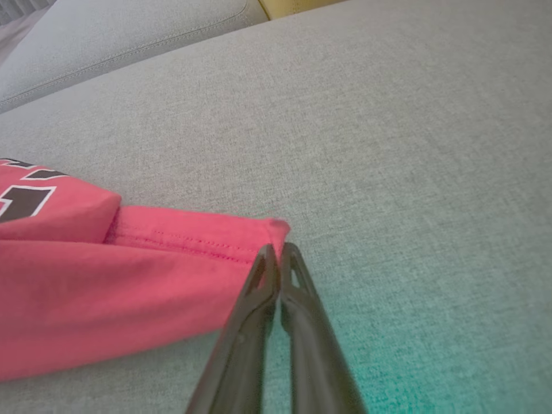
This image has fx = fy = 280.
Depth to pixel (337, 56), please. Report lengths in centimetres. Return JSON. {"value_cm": 23.0}
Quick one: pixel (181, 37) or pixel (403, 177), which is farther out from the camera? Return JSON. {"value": "pixel (181, 37)"}
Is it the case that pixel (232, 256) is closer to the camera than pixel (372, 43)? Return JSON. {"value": true}
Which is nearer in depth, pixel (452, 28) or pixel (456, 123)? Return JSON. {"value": "pixel (456, 123)"}
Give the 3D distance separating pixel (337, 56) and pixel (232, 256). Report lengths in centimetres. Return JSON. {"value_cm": 19.0}
